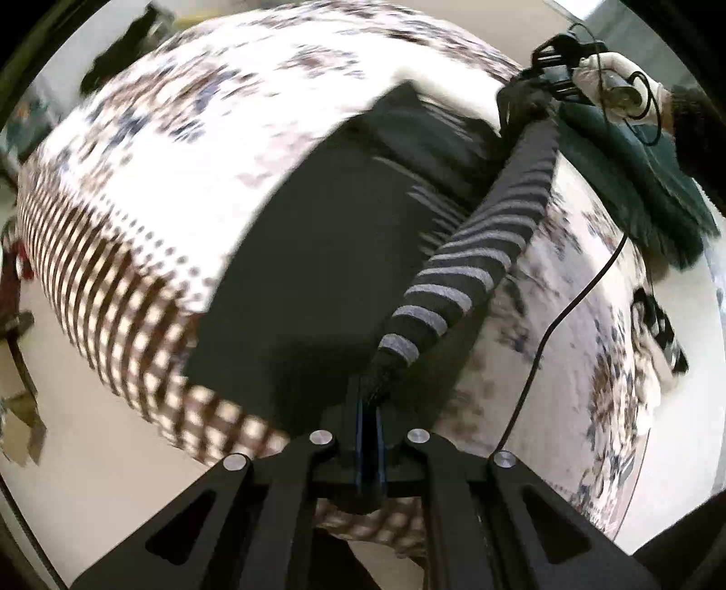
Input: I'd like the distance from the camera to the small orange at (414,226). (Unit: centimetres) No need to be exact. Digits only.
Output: small orange not found
Input: Please tell me the depth of the point at (341,226) as seen from the camera. (Unit: centimetres) No need to be exact. Digits only.
Output: 28
Input: I want to know how far the flowered bedspread at (150,150) is from the point at (235,423). (Unit: centimetres) No need to be exact. Digits only.
Output: 37
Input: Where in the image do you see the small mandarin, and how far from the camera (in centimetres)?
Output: can't see any small mandarin
Input: Does the photo show a striped sweater? Reply YES or NO.
Output: YES
